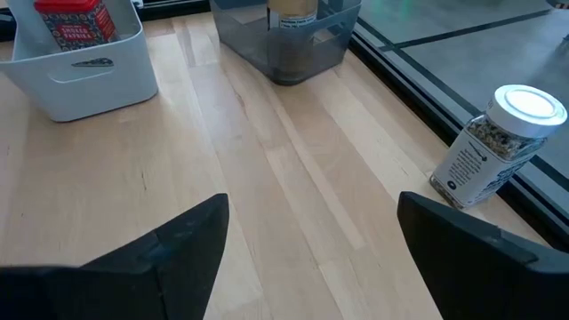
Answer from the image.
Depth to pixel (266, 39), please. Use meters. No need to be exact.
The estimated depth of pixel (266, 39) from the camera is 0.34 m.
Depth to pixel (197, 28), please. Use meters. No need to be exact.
The estimated depth of pixel (197, 28) from the camera is 0.48 m.
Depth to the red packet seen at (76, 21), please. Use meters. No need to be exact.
The estimated depth of the red packet seen at (76, 21) from the camera is 0.36 m.
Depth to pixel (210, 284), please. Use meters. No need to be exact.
The estimated depth of pixel (210, 284) from the camera is 0.09 m.
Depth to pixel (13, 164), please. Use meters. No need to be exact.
The estimated depth of pixel (13, 164) from the camera is 0.29 m.
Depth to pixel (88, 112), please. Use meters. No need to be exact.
The estimated depth of pixel (88, 112) from the camera is 0.33 m.
